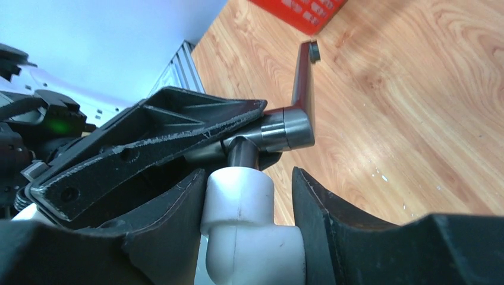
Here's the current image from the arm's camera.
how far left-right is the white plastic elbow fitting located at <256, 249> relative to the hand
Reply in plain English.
0.9 cm to the right to line up with the white plastic elbow fitting located at <256, 249>.
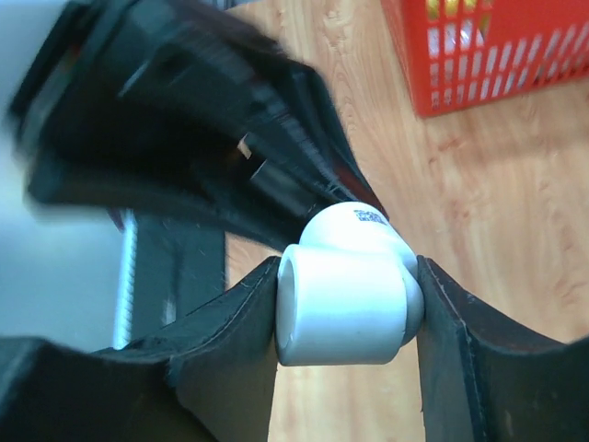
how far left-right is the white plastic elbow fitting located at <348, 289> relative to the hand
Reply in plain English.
0.6 cm to the right to line up with the white plastic elbow fitting located at <348, 289>.
